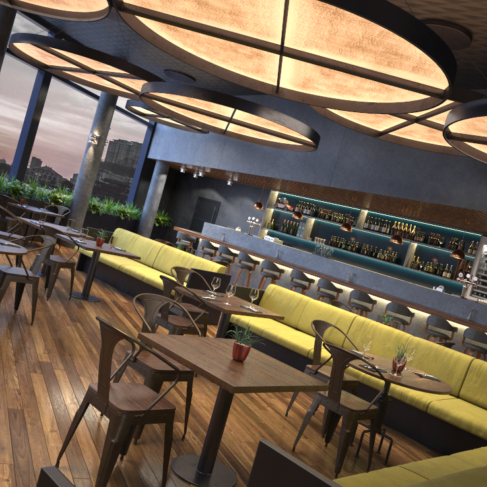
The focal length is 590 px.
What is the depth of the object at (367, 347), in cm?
506.8
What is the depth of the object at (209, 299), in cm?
610.1
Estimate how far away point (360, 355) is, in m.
5.231
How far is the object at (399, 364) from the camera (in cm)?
474.7
